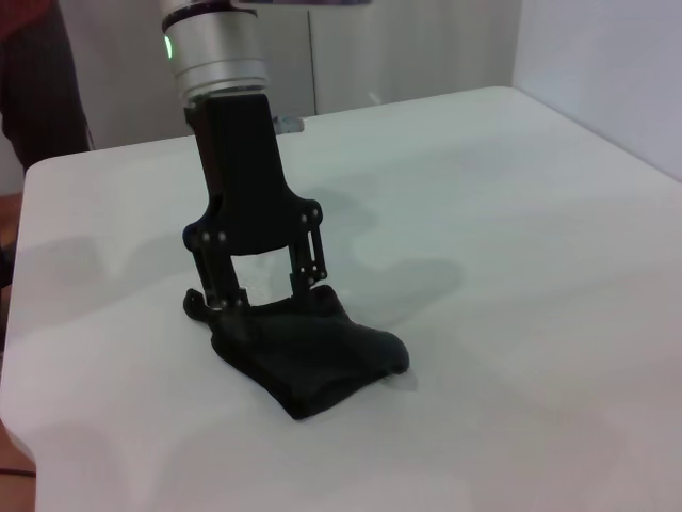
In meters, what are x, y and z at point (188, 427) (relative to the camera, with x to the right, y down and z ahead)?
(-0.094, 0.099, 0.383)

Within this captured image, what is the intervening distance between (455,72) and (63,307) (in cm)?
84.4

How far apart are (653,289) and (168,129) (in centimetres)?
145.8

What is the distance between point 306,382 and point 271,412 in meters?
0.03

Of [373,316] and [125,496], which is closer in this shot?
[125,496]

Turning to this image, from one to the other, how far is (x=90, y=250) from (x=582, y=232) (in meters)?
0.42

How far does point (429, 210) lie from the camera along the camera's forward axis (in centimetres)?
59.1

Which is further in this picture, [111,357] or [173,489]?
[111,357]

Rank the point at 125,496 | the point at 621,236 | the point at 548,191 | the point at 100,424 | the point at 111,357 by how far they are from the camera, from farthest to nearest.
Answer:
1. the point at 548,191
2. the point at 621,236
3. the point at 111,357
4. the point at 100,424
5. the point at 125,496

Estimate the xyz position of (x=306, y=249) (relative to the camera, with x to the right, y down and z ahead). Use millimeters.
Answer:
(-27, -6, 422)

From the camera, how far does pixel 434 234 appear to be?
55.7 centimetres

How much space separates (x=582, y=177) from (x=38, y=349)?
503mm

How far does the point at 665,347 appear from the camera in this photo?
1.430 feet

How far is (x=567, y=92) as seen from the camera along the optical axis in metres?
0.75

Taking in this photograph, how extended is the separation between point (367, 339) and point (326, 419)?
5.4cm

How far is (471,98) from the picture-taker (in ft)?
2.70

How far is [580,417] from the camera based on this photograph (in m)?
0.39

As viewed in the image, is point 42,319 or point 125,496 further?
point 42,319

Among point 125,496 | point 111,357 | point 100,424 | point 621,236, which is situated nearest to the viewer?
point 125,496

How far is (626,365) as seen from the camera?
1.383 feet

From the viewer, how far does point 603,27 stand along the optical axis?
67.6 centimetres

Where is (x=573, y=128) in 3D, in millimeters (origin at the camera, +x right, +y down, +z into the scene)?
(256, -147, 736)

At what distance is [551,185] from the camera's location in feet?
2.06
